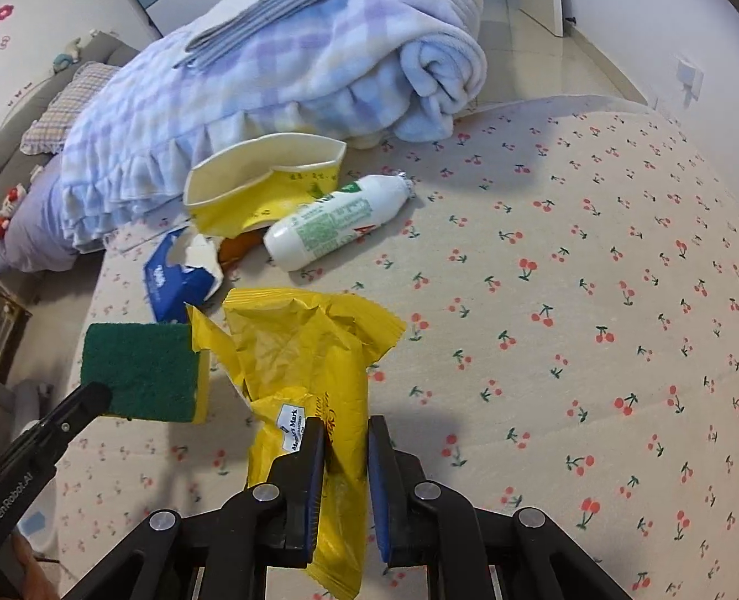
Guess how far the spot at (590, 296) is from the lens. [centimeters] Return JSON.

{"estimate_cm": 19.1}

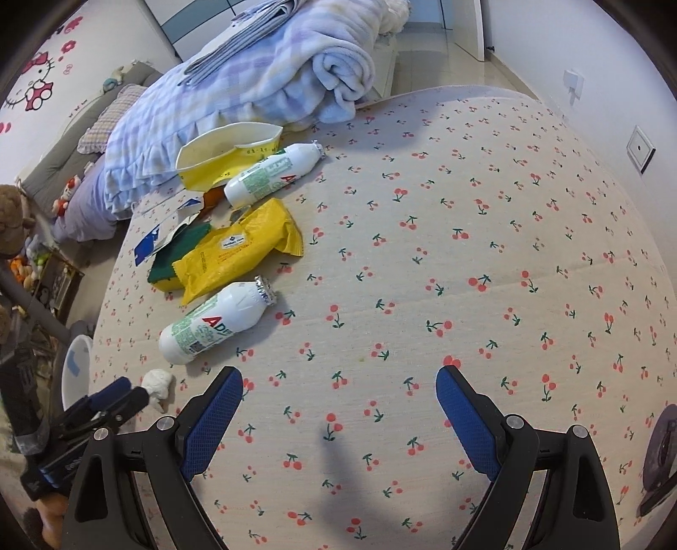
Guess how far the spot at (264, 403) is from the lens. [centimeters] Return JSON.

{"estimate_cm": 17.8}

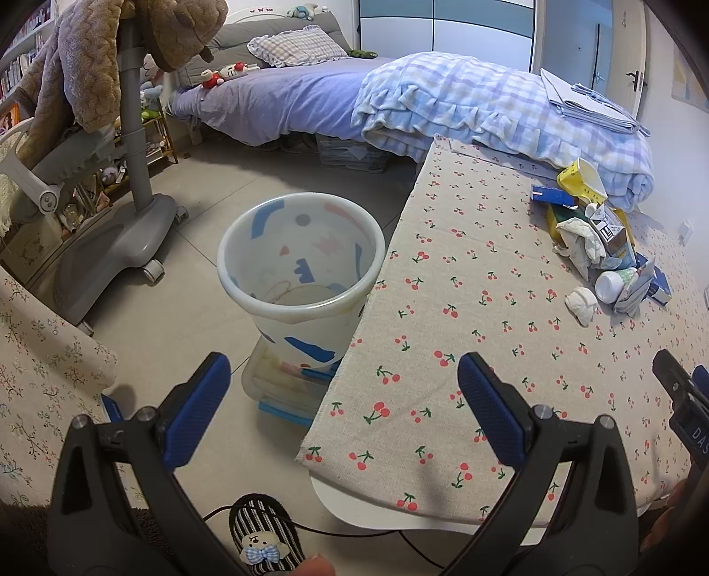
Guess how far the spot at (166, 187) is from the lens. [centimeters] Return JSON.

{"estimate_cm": 107.3}

